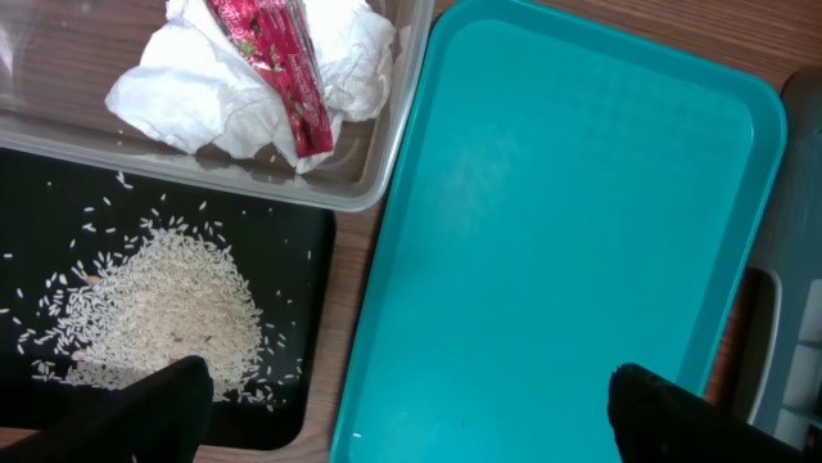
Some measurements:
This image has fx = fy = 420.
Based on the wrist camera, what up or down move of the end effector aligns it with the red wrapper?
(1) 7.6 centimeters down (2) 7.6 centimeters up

(2) 7.6 centimeters up

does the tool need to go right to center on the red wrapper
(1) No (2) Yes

(1) No

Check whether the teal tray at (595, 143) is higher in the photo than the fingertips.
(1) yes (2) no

(1) yes

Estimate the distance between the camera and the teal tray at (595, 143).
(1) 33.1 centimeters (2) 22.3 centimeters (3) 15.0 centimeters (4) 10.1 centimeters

(1) 33.1 centimeters

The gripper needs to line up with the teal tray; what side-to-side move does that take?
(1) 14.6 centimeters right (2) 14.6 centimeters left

(1) 14.6 centimeters right

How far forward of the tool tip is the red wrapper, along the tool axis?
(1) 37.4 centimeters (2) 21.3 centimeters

(2) 21.3 centimeters

